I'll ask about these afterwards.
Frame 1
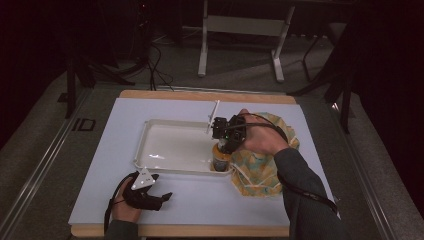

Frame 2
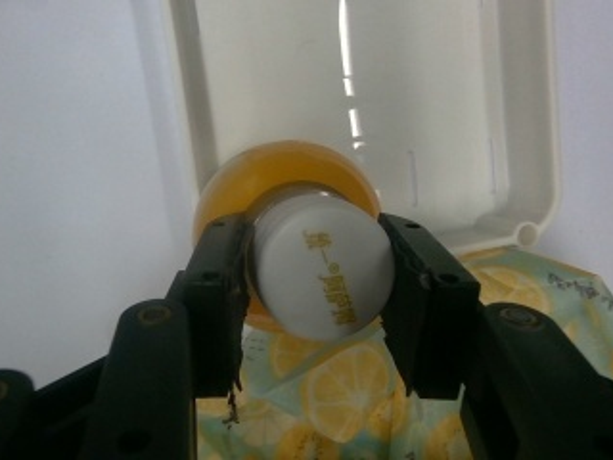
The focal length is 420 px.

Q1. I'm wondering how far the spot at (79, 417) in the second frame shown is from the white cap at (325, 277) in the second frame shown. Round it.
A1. 2 inches

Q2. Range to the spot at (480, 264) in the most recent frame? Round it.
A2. 9 inches

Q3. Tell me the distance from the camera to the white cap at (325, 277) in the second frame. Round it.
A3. 4 inches

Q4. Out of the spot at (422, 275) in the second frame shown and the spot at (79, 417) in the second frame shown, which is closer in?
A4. the spot at (79, 417) in the second frame shown

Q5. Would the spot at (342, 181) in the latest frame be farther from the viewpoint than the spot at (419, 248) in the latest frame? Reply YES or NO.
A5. YES

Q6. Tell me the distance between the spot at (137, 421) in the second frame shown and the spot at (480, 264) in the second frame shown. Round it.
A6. 8 inches

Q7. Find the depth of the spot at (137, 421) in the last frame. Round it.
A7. 2 inches

